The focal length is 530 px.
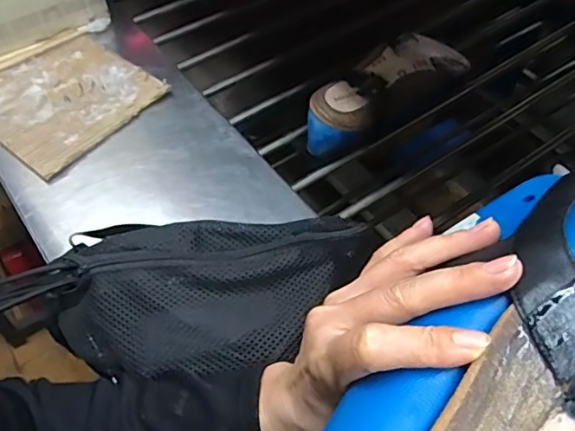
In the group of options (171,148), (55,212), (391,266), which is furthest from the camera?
(171,148)

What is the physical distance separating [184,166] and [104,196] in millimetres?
87

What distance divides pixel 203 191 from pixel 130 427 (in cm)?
28.3

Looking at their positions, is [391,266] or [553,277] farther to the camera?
[391,266]

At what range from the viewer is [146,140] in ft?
1.930

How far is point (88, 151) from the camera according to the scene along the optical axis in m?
0.573

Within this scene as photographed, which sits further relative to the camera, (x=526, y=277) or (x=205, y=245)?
(x=205, y=245)

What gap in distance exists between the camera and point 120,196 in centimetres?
54.6

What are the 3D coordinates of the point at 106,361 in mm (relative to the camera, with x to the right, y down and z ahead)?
(-139, 112, 410)

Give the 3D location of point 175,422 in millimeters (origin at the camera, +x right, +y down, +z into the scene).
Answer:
(-64, 119, 306)

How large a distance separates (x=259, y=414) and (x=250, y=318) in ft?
0.397

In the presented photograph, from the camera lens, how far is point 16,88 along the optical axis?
0.623 m

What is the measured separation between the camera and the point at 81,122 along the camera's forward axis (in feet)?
1.956

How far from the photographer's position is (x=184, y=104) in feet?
2.044

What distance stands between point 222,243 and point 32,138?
29.7 centimetres

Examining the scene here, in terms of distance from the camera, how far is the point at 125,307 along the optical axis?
15.78 inches

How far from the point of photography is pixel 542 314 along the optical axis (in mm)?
196

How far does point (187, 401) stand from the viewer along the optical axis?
0.312 metres

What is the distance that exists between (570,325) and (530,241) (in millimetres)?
40

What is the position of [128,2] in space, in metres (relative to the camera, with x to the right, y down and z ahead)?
(-0.246, -0.331, 0.829)

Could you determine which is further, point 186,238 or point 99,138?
point 99,138

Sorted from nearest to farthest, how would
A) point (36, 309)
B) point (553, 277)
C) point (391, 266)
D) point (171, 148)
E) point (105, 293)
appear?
1. point (553, 277)
2. point (391, 266)
3. point (105, 293)
4. point (36, 309)
5. point (171, 148)

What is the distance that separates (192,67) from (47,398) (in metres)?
0.524
